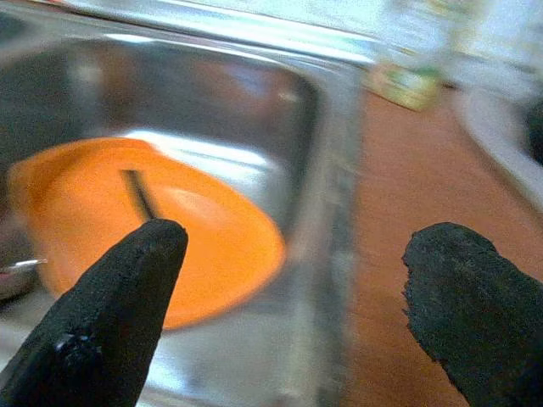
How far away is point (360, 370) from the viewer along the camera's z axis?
15.2 centimetres

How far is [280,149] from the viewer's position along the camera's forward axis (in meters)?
0.44

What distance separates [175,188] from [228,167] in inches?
3.59

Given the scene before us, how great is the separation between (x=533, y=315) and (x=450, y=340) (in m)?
0.02

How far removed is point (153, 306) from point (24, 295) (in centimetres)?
29.6

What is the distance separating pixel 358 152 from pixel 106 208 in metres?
0.27

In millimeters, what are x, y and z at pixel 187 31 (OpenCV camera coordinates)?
(-111, -229, 461)

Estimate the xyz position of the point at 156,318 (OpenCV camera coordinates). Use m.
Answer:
(-0.027, 0.028, 0.081)

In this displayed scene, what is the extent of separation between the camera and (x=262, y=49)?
431 millimetres

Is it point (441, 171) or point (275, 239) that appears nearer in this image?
point (441, 171)

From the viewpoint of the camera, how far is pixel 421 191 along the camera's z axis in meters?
0.26

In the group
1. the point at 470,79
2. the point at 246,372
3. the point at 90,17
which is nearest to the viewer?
the point at 246,372

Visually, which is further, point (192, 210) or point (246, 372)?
point (192, 210)

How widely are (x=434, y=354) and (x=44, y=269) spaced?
322mm

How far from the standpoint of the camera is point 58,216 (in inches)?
13.22

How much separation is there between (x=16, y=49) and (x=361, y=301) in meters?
0.45

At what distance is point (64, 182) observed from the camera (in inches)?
14.09

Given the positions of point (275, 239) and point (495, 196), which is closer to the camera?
point (495, 196)

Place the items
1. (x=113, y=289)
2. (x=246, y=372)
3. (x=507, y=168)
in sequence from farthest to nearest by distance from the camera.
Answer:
(x=507, y=168) > (x=246, y=372) > (x=113, y=289)

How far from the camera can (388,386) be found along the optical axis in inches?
5.83

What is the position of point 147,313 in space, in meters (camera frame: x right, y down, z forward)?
(-0.027, 0.025, 0.076)

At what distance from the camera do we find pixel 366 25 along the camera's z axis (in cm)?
45.3

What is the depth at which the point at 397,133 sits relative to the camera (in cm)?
32.6
